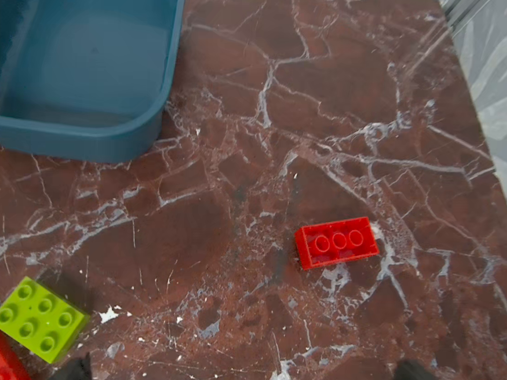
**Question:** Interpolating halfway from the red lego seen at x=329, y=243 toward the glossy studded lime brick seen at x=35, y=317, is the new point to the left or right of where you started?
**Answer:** Left.

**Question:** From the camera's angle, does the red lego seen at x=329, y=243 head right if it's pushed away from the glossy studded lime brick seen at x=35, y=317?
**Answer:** Yes.

